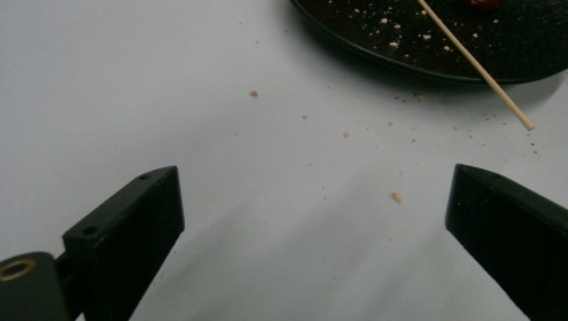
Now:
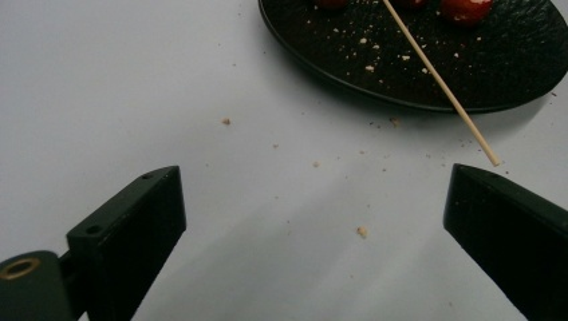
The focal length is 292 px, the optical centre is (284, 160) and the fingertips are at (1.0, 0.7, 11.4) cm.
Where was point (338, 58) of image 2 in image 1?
[362, 34]
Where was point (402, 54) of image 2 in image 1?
[423, 33]
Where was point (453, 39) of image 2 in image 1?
[470, 21]
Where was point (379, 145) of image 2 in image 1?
[406, 117]
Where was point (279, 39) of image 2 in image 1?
[304, 13]
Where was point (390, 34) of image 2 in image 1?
[409, 15]
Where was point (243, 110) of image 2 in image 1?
[269, 84]
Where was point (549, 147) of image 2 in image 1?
out of view
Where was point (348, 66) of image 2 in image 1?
[373, 42]
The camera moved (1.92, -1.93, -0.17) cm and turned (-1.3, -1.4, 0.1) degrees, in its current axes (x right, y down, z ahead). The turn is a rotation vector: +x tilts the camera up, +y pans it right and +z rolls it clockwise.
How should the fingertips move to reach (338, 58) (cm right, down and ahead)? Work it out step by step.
Same point in image 1: (362, 34)
Lens distortion: small
With the camera's turn undone = (362, 34) rotated by (1.3, 1.4, -0.1) degrees = (370, 25)
Shift in y = 25 - 58 = -33 px
Pixels from centre = 25 - 160 = -135 px
Depth = (focal length * move down - pixels from centre * move ahead) / shift = (292 * (-1.93) - (-135) * (-0.17)) / (-33) = (-563.56 - 22.95) / (-33) = -586.51 / (-33) = 17.8 cm
Right of the camera = (x - centre x) * depth / focal length = (338 - 284) * 17.8 / 292 = 3.3 cm
Down from the camera = (y - centre y) * depth / focal length = (58 - 160) * 17.8 / 292 = -6.2 cm
Offset = (right, down, depth) - fingertips = (3.3, -6.2, 17.8) - (1.0, 0.7, 11.4) = (2.3, -6.9, 6.4) cm
Between the fingers? no
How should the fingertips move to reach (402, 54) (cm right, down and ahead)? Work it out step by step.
Same point in image 1: (423, 33)
Lens distortion: small
With the camera's turn undone = (423, 33) rotated by (1.3, 1.4, -0.1) degrees = (433, 23)
Shift in x = 433 - 402 = 31 px
Pixels from centre = 433 - 284 = 149 px
Depth = (focal length * move right - pixels from centre * move ahead) / shift = (292 * 1.92 - 149 * (-0.17)) / 31 = (560.64 - (-25.33)) / 31 = 585.97 / 31 = 18.9 cm
Right of the camera ~ 7.7 cm
Down from the camera ~ -7.0 cm
Offset = (right, down, depth) - fingertips = (7.7, -7.0, 18.9) - (1.0, 0.7, 11.4) = (6.7, -7.7, 7.5) cm
Between the fingers? no
